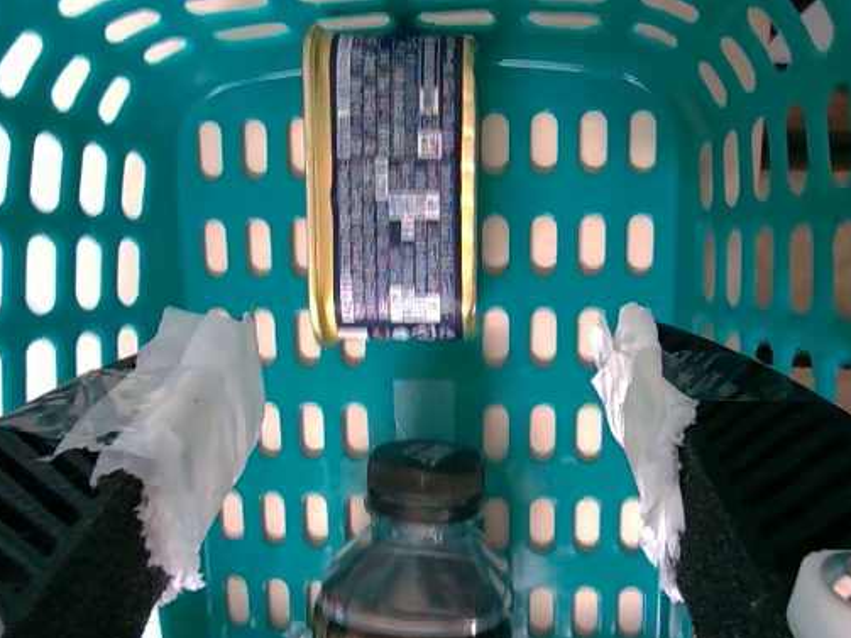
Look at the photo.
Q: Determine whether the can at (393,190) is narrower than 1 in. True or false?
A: False
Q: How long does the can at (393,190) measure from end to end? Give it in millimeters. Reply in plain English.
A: In real life, the can at (393,190) is about 92 mm long.
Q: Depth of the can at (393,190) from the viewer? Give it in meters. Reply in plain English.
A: The can at (393,190) has a depth from the camera of 0.200 m.
